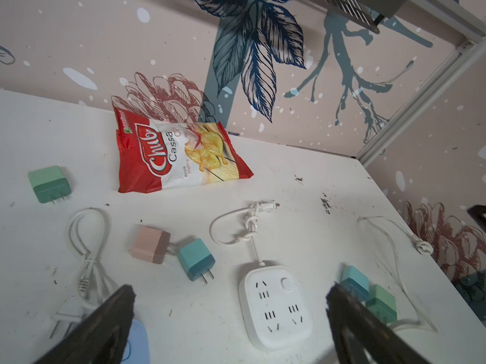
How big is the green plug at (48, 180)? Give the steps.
Physical size: about 5.0 cm
Edge pixels: (43, 168), (56, 199)
Size in the image = sqrt((56 - 43)^2 + (199 - 168)^2) = 34 px
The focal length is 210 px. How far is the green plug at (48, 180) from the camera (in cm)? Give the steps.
Depth = focal length * physical size / size in the image = 210 * 5.0 / 34 = 30.9 cm
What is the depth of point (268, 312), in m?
0.292
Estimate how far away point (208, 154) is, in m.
0.445
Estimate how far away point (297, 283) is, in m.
0.335
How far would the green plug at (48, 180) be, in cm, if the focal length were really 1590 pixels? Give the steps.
Depth = focal length * physical size / size in the image = 1590 * 5.0 / 34 = 233.8 cm
